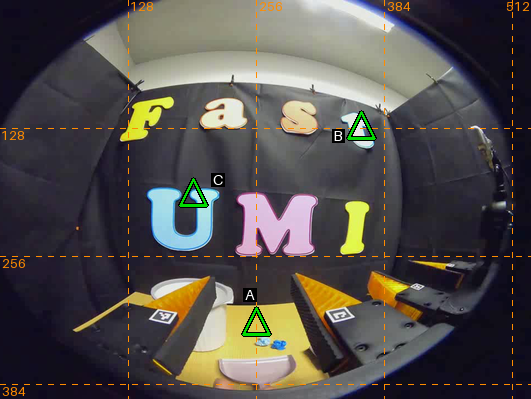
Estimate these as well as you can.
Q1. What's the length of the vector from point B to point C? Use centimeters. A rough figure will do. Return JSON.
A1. {"value_cm": 96}

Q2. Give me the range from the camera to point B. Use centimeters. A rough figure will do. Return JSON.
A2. {"value_cm": 82}

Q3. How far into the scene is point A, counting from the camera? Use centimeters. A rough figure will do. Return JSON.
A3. {"value_cm": 51}

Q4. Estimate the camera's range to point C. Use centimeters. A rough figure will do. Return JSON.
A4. {"value_cm": 67}

